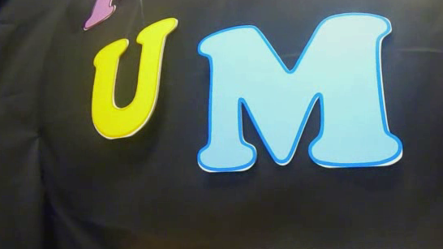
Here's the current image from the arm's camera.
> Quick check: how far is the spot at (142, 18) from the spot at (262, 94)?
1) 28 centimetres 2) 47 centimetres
2
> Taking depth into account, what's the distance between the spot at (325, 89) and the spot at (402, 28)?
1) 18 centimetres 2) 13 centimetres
1
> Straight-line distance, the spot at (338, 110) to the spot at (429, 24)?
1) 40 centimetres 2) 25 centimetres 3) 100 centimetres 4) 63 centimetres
2
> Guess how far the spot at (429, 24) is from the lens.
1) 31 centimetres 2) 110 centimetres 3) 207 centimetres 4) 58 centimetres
1
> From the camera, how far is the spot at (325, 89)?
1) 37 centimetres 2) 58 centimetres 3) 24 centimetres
1
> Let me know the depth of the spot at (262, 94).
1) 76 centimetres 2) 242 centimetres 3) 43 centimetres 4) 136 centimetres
3
